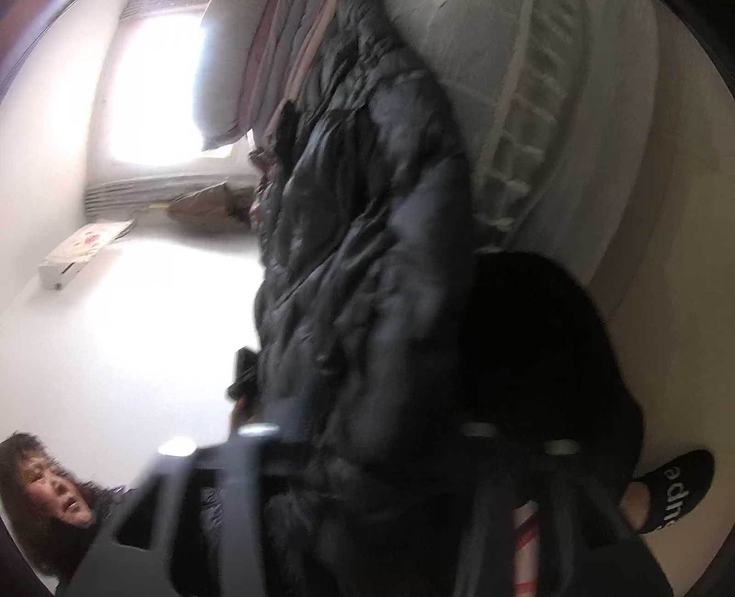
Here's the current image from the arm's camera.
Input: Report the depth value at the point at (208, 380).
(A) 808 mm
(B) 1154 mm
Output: B
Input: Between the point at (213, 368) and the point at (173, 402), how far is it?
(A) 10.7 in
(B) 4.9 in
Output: A
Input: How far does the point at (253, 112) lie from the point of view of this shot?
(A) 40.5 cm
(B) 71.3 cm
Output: B
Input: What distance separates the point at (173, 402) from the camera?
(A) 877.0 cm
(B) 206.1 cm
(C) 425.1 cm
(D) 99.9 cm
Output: D
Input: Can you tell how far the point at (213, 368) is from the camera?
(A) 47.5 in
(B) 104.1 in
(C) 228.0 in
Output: A
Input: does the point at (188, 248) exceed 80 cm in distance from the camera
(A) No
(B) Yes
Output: B
